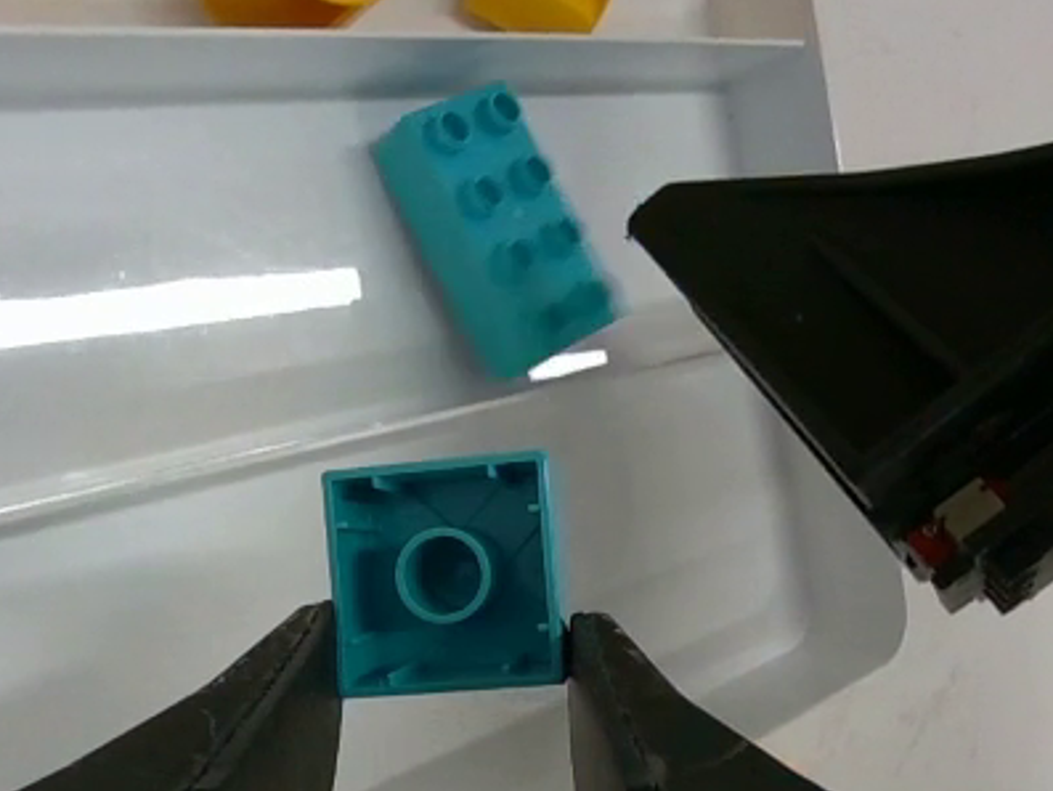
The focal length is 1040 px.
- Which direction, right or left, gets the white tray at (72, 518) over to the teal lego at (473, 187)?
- right
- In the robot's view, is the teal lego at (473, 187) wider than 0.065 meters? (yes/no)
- no
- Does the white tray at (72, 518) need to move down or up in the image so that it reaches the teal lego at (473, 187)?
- up
